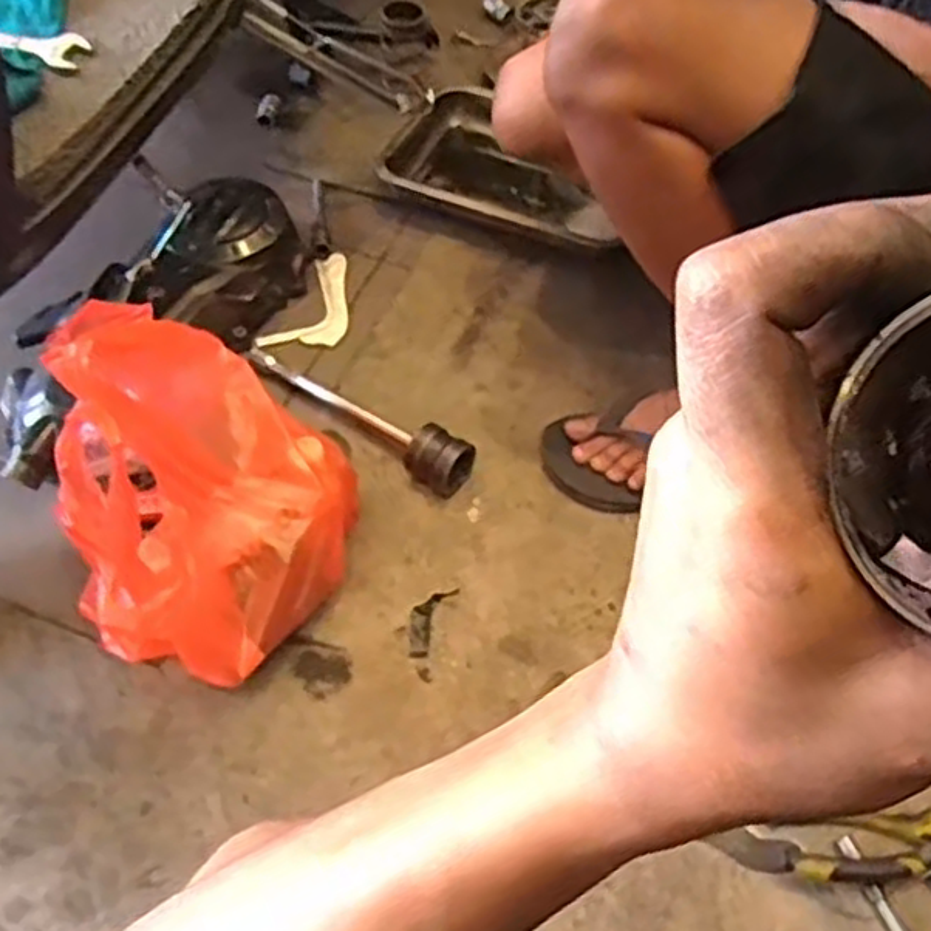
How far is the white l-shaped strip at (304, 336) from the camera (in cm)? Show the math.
Endpoints: (339, 252), (267, 347)
Real span ≈ 13.2 cm
Apparent span = √((339 - 267)² + (347 - 252)²) = 119 px
Focal length ≈ 950 px
Depth = focal length × real span / apparent span = 950 × 13.2 / 119 = 105.4 cm
